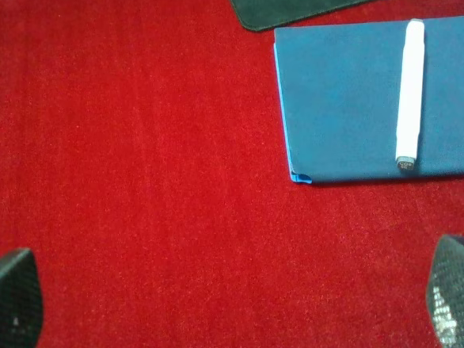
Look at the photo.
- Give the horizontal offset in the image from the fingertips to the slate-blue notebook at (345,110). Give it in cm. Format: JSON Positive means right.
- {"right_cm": 10.7}
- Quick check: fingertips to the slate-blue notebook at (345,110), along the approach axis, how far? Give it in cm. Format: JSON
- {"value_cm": 28.2}
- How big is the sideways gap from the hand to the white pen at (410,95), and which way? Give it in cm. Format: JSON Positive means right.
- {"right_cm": 15.9}
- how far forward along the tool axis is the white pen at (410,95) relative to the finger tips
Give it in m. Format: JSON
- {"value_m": 0.284}
